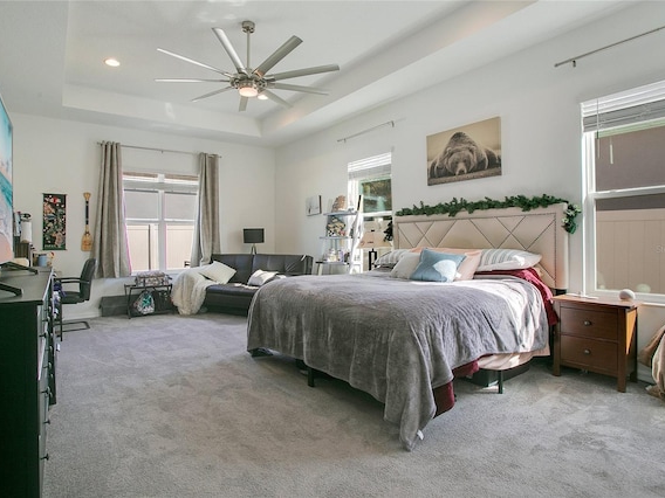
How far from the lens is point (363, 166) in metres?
5.69

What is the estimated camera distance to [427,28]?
12.5ft

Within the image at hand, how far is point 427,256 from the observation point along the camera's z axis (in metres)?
3.68

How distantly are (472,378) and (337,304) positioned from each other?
3.95ft

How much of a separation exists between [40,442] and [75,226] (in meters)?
5.14

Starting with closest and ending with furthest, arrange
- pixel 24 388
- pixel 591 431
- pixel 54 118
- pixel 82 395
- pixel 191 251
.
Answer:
pixel 24 388
pixel 591 431
pixel 82 395
pixel 54 118
pixel 191 251

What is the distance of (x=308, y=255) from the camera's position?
259 inches

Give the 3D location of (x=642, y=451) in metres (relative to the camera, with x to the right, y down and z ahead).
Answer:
(1.59, 1.04, 2.01)

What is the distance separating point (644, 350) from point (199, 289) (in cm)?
516

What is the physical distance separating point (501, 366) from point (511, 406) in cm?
26

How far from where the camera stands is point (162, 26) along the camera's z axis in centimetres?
369

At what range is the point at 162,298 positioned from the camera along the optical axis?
5.93 m

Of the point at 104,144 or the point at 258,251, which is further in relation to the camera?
the point at 258,251

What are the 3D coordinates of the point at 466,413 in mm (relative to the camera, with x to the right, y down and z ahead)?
(847, 1042, 2453)

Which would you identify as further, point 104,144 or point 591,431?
point 104,144

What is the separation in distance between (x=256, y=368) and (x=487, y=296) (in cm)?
195

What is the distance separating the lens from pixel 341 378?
8.31 ft

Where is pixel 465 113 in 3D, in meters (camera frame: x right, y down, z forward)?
(1.48, -1.51, 4.32)

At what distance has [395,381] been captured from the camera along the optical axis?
2.09m

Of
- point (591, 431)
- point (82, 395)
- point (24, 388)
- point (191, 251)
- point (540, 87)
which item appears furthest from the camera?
point (191, 251)

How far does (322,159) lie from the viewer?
640cm

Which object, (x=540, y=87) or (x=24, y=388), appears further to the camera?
(x=540, y=87)

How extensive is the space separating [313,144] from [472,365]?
505cm
